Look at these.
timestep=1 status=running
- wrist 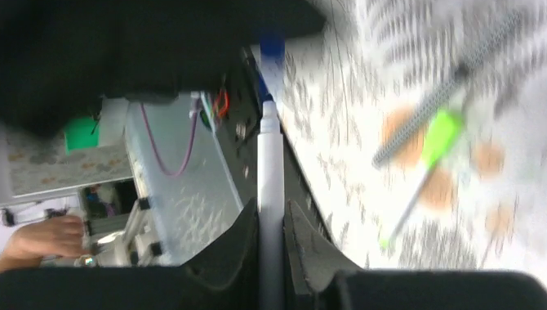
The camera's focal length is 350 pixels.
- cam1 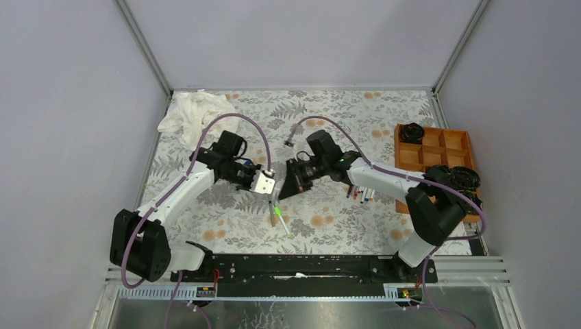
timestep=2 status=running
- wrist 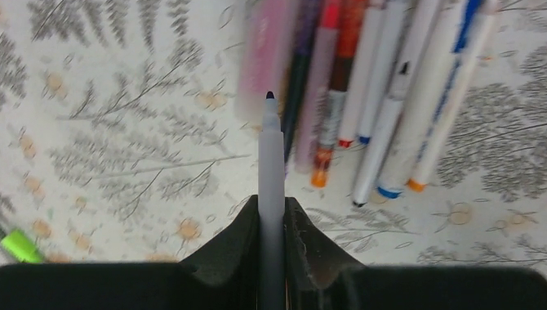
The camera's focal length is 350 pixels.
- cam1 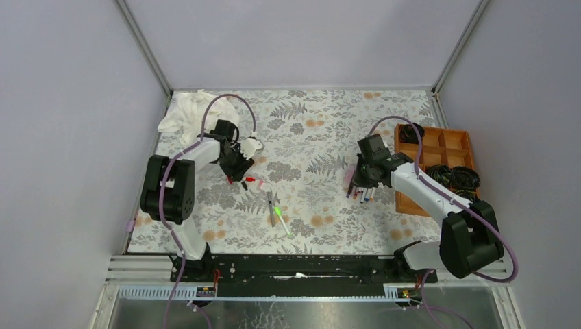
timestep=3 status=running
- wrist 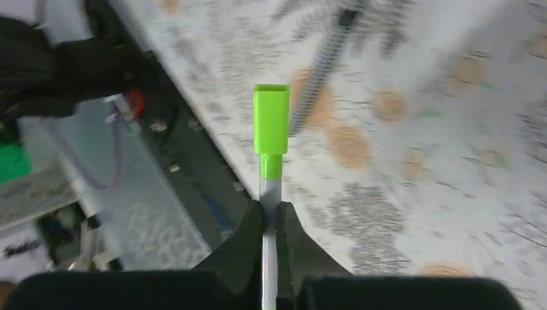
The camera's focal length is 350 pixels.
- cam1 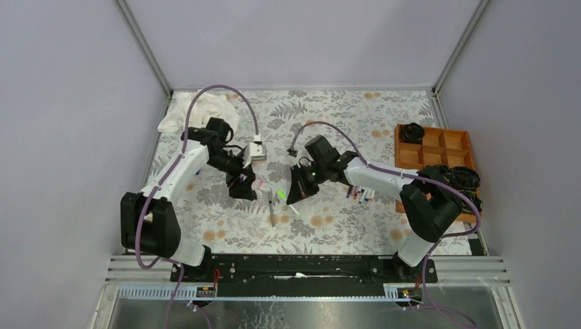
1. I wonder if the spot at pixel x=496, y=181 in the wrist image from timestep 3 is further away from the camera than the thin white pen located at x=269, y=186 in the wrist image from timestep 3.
yes
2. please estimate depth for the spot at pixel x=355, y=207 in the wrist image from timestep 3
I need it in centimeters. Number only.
23.4
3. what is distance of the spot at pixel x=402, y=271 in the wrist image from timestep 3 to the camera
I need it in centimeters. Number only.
22.2
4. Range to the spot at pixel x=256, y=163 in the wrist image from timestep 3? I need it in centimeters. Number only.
29.6
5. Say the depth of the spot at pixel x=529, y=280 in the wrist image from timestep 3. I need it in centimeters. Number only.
16.9
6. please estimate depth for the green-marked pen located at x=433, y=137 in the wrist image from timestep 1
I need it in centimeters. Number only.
21.7
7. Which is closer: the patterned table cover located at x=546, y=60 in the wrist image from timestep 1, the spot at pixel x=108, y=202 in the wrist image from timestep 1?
patterned table cover located at x=546, y=60 in the wrist image from timestep 1
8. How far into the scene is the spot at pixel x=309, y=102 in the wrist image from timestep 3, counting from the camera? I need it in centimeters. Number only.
23.2
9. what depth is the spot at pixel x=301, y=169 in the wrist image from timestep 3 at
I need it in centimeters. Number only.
26.0
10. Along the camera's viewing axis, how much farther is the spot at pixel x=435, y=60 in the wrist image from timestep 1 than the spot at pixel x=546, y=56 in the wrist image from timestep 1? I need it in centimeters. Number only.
4.6
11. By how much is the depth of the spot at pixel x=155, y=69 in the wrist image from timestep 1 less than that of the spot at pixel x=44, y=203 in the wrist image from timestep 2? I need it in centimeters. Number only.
15.8
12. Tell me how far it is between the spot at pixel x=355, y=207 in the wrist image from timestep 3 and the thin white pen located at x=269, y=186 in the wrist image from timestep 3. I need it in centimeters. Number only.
11.5
